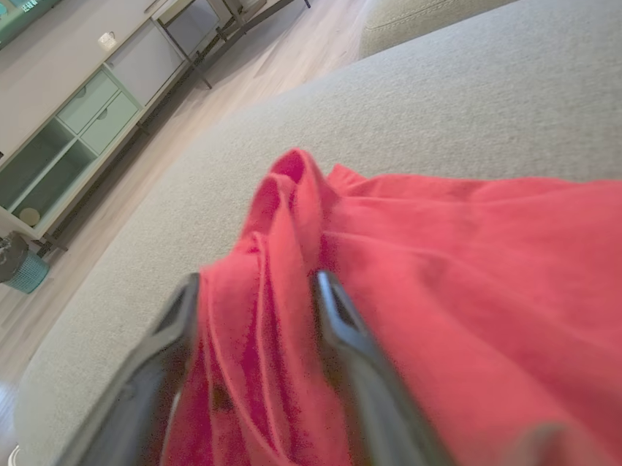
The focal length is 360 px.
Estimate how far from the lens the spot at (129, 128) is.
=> Close to 204.4 cm.
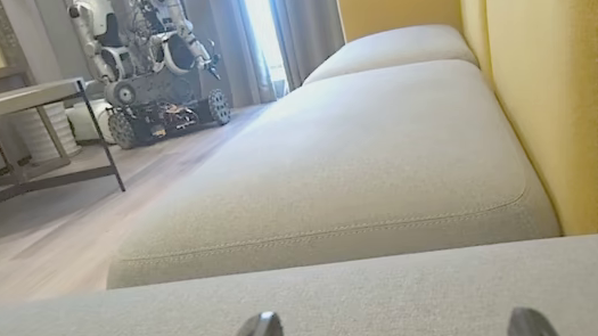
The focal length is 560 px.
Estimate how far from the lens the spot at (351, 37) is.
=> Close to 300.3 cm.
